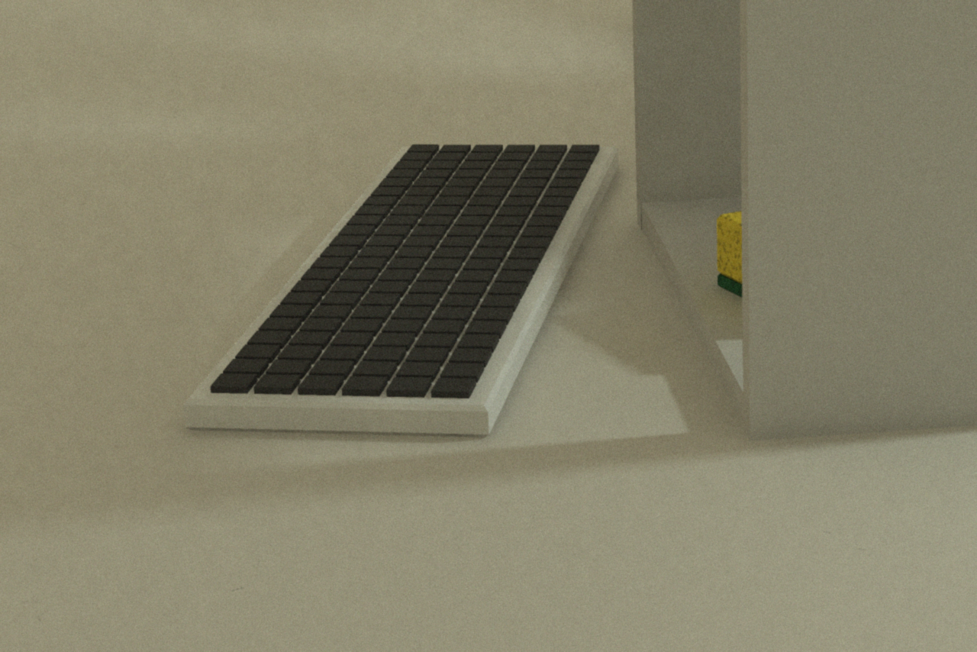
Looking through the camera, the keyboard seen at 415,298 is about 1.078 m away.
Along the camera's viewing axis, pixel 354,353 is 1.006 m out.
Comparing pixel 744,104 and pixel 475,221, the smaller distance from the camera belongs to pixel 744,104.
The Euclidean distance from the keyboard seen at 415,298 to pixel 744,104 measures 0.236 m.
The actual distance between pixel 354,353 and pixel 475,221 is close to 0.209 m.
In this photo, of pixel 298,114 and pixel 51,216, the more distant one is pixel 298,114.
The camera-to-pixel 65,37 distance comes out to 1.811 m.
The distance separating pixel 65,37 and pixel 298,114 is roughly 0.367 m.
